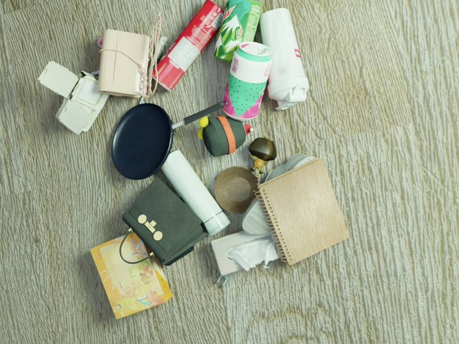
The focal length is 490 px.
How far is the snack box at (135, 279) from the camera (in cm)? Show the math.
Opposite edges: (118, 236), (147, 309)
Real span across the line of sight ≈ 20.0 cm
Apparent span = √((147 − 118)² + (309 − 236)²) = 79 px
Distance = focal length × real span ÷ apparent span = 490 × 20.0 ÷ 79 = 124.1 cm
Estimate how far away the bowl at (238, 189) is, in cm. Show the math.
Opposite edges: (235, 166), (235, 213)
Real span across the line of sight ≈ 11.7 cm
Apparent span = 213 − 166 = 47 px
Distance = focal length × real span ÷ apparent span = 490 × 11.7 ÷ 47 = 122.0 cm
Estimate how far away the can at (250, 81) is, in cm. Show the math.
Opposite edges: (256, 42), (238, 119)
Real span across the line of sight ≈ 18.4 cm
Apparent span = √((256 − 238)² + (119 − 42)²) = 79 px
Distance = focal length × real span ÷ apparent span = 490 × 18.4 ÷ 79 = 114.1 cm
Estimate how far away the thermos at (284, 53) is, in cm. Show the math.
Opposite edges: (267, 11), (293, 106)
Real span across the line of sight ≈ 23.0 cm
Apparent span = √((293 − 267)² + (106 − 11)²) = 98 px
Distance = focal length × real span ÷ apparent span = 490 × 23.0 ÷ 98 = 115.0 cm
